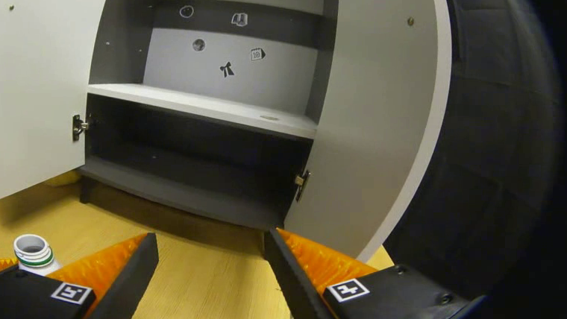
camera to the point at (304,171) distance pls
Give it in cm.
44.5
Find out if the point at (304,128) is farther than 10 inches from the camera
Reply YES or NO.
YES
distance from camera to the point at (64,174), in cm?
39.6
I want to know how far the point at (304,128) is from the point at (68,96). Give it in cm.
45.1
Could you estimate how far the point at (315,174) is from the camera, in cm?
38.7
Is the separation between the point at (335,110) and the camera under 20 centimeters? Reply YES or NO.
NO
